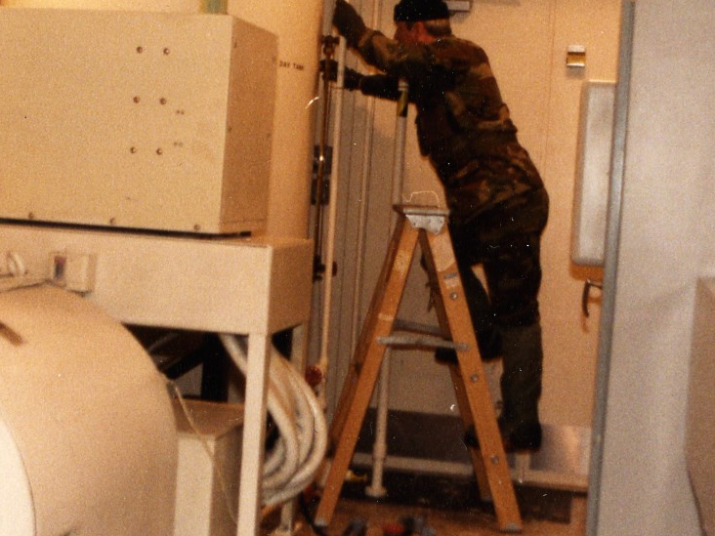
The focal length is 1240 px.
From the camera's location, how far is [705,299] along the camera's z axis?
2.88 m

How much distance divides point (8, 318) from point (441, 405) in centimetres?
314

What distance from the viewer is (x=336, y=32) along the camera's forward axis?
4669 mm

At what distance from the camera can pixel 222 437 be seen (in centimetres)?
256

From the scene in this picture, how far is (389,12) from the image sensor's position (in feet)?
16.2

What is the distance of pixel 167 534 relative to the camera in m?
2.31

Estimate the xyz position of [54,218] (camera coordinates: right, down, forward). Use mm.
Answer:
(-641, -105, 2583)

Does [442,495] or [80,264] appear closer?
[80,264]

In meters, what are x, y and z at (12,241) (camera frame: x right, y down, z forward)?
(-0.72, -0.05, 2.54)

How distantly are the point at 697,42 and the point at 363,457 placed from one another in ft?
7.62

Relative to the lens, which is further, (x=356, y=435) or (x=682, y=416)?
(x=356, y=435)

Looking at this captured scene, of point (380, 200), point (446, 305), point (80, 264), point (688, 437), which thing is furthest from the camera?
point (380, 200)

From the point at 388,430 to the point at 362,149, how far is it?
1118 millimetres

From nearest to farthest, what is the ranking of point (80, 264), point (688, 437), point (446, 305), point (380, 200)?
point (80, 264) < point (688, 437) < point (446, 305) < point (380, 200)

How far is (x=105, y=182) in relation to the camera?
8.43 ft

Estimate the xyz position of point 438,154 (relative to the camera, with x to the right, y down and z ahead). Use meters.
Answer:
(0.29, -0.41, 4.47)

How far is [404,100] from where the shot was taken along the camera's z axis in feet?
14.4

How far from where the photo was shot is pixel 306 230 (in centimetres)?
451

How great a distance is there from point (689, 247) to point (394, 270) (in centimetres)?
125

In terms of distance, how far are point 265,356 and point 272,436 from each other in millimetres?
606

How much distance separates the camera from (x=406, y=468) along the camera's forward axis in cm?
484

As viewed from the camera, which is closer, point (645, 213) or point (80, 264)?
point (80, 264)

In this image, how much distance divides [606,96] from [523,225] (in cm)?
104
